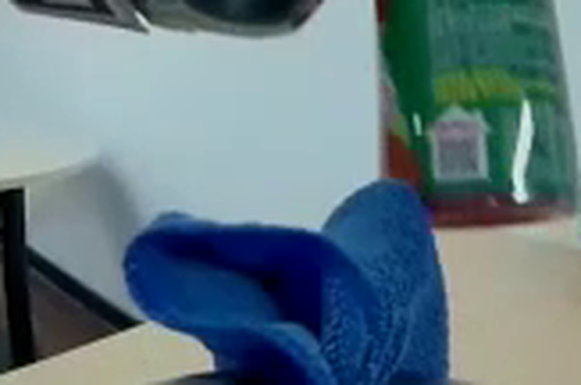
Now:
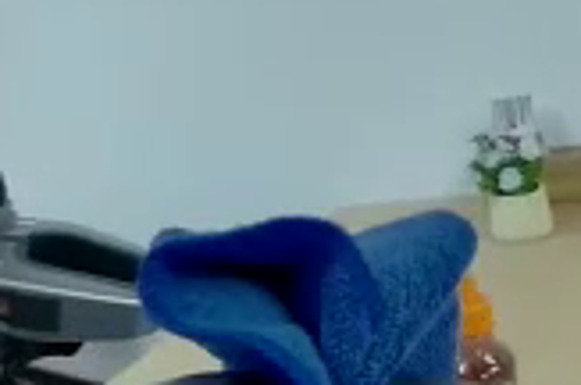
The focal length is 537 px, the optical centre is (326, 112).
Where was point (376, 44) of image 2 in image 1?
hidden
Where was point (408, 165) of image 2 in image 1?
hidden
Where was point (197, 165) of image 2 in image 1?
[275, 119]
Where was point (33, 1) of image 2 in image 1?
out of view
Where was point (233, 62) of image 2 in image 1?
[346, 20]
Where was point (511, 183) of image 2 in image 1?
out of view
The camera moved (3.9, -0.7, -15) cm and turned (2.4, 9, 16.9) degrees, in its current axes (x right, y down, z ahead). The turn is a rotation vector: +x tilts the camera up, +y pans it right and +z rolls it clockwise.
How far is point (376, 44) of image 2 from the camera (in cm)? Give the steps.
Same point in image 1: hidden, so can't triangulate
Estimated depth ≈ 117.3 cm
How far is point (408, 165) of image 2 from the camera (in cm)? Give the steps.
Same point in image 1: hidden, so can't triangulate
Estimated depth ≈ 118.9 cm
